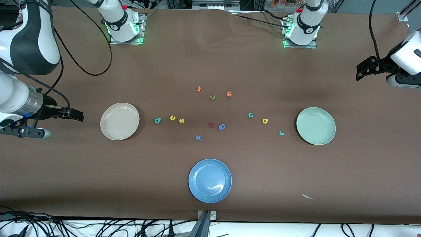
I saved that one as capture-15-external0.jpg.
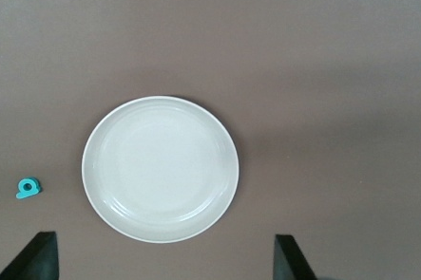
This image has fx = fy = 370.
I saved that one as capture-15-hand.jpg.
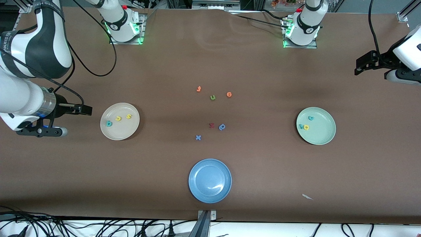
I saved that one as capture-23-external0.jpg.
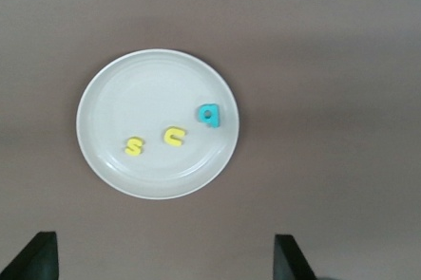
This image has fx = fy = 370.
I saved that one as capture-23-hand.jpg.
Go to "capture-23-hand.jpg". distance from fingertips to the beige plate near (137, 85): 12.3 in
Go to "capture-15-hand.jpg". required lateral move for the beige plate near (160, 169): left
